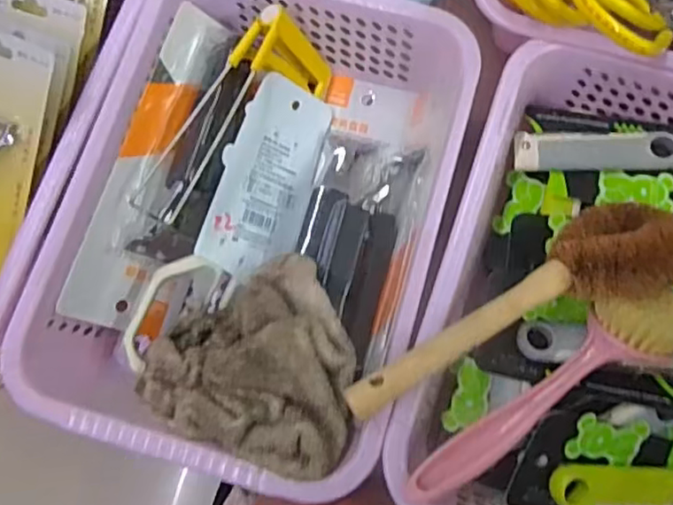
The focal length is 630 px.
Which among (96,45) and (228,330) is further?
(96,45)

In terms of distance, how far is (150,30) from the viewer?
0.46 m

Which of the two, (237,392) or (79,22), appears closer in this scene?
(237,392)

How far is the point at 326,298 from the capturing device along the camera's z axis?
413 mm

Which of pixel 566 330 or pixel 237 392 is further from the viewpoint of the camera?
pixel 566 330

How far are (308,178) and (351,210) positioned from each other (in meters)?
0.08

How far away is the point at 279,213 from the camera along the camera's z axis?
0.49 metres

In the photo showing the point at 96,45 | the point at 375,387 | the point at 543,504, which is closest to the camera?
the point at 375,387

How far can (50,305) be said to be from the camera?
43.7 cm

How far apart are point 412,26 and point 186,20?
6.93 inches

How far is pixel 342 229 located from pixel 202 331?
11.7 cm

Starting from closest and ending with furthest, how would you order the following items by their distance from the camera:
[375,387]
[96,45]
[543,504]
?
[375,387] < [543,504] < [96,45]

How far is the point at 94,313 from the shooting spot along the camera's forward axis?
472 millimetres

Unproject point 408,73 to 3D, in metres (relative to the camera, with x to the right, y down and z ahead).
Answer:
(0.060, -0.148, 0.502)

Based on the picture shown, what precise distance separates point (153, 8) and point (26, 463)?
1.22 metres

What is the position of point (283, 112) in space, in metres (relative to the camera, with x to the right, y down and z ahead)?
(-0.041, -0.111, 0.487)

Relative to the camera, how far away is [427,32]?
1.479 feet

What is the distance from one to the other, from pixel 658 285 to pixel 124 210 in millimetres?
360

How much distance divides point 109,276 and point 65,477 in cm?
114.3

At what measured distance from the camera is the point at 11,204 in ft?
1.52

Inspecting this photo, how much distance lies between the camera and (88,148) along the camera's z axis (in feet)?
1.46

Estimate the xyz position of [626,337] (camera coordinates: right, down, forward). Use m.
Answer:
(0.182, 0.052, 0.391)

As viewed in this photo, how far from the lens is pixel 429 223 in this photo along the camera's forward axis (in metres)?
0.42
